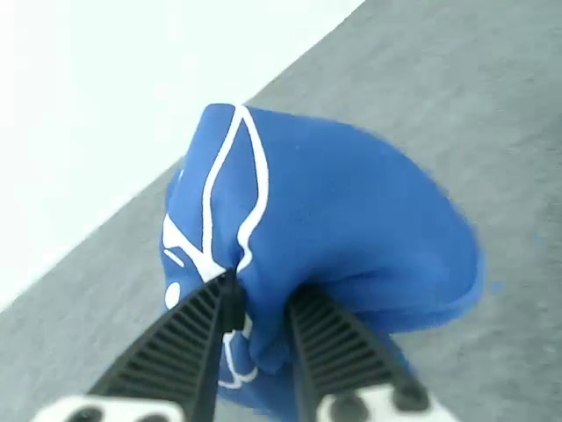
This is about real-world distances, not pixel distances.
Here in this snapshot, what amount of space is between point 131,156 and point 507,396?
382 millimetres

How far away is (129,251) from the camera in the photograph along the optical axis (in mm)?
392

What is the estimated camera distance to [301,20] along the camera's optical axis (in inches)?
17.42

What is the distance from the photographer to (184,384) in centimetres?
8.4

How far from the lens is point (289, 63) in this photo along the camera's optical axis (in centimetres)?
47.0

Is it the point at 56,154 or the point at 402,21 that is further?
the point at 402,21

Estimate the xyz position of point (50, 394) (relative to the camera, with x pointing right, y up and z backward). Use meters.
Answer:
(-0.194, -0.155, -0.336)

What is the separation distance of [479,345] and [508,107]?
0.745 feet

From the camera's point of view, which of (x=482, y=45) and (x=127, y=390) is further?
(x=482, y=45)

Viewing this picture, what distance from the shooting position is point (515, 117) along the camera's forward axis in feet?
1.215

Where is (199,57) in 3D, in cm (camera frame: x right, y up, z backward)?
(-7.8, 15.1, -38.9)

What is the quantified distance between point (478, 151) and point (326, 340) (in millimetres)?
326

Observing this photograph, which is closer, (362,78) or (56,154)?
(56,154)

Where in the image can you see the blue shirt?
(351,229)

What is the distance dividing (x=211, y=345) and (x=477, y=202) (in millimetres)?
305

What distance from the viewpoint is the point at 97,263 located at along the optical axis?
39.3 centimetres

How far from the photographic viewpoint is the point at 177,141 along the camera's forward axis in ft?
1.418

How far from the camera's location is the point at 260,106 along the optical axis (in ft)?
1.474
